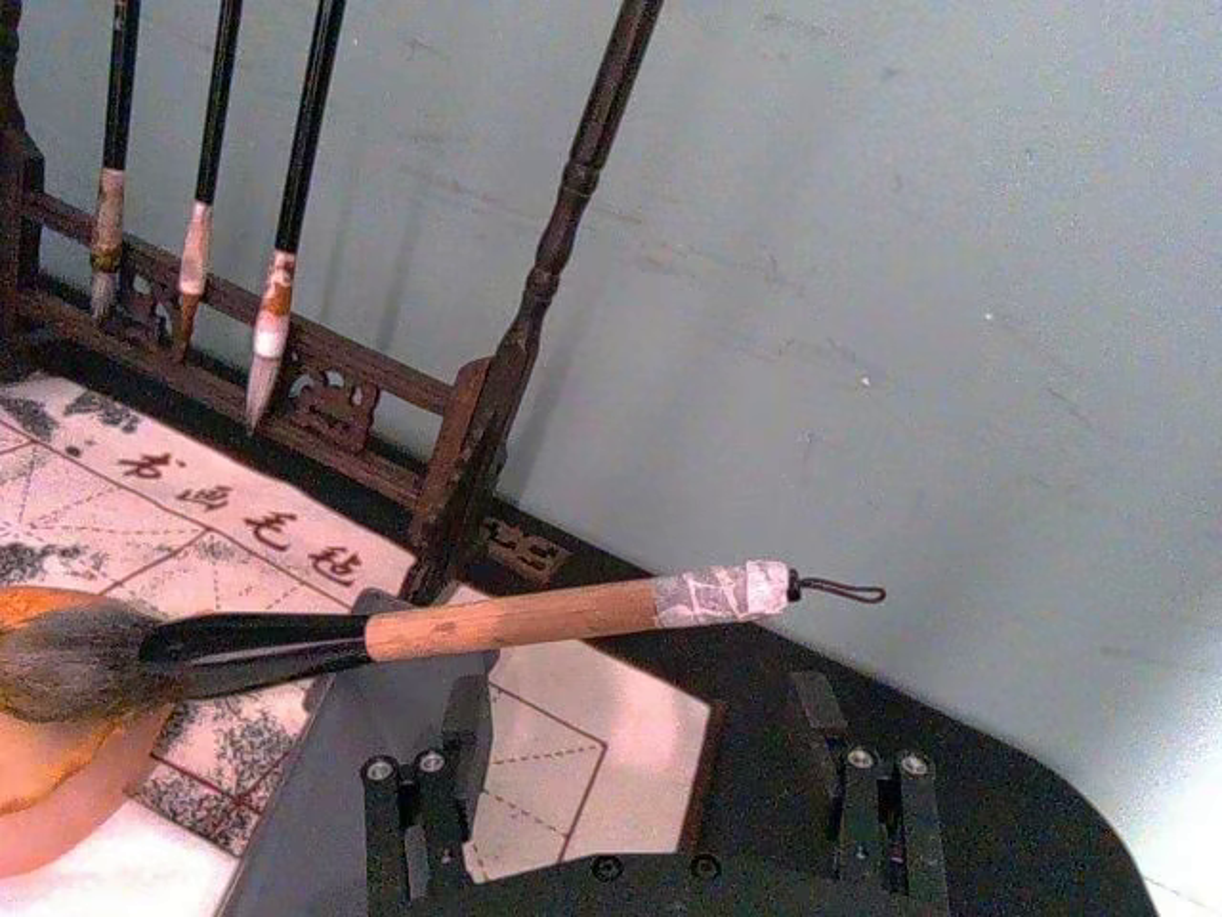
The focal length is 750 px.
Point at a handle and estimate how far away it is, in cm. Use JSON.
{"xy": [753, 591], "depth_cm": 18.2}
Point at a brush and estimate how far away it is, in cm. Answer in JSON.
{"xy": [277, 291], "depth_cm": 29.8}
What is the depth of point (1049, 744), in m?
0.43
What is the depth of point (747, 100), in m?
0.35
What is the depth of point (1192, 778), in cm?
41.2
